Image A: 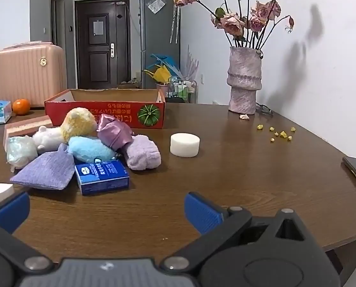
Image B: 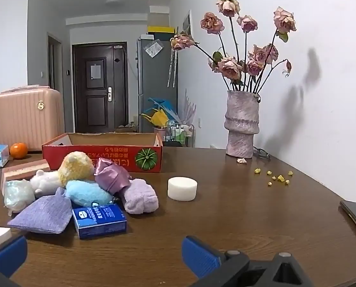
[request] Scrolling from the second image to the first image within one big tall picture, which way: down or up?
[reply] Down.
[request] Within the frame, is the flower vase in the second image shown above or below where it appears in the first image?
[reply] Below.
